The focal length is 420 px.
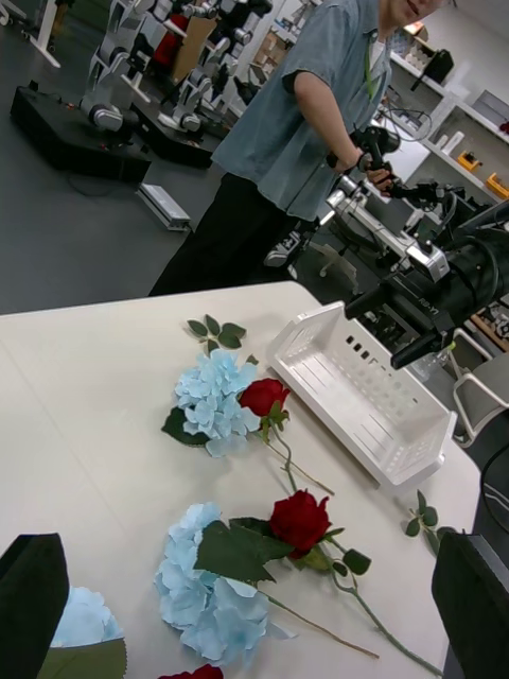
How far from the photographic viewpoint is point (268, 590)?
49.6 cm

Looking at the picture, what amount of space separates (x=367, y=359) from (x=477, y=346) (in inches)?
63.50

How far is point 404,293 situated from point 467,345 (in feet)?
7.082

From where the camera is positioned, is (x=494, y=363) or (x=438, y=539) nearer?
(x=438, y=539)

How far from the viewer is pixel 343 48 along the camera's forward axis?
1.201m

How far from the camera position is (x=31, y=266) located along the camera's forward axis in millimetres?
1767

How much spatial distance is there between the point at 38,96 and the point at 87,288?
5.285 ft

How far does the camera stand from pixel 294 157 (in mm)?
1358

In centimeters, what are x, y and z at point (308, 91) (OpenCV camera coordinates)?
(16.1, -71.7, 119.2)

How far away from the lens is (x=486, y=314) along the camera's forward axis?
275.9cm

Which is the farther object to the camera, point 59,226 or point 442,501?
point 59,226

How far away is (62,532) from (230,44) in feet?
13.172

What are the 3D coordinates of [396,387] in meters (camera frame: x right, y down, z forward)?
(0.327, 0.110, 0.945)

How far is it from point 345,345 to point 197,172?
3.337m

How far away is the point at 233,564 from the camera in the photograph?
397 mm

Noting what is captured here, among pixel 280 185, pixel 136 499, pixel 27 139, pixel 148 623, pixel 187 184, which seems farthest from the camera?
pixel 187 184

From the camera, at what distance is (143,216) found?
2.654 m

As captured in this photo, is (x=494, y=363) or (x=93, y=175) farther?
(x=93, y=175)

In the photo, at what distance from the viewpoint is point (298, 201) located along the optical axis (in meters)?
1.455

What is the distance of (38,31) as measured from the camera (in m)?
3.941

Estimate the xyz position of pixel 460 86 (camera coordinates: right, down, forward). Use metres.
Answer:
(2.467, -3.002, 4.866)

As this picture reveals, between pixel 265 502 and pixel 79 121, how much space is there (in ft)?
9.417

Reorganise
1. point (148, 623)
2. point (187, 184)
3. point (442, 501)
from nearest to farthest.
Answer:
point (148, 623)
point (442, 501)
point (187, 184)
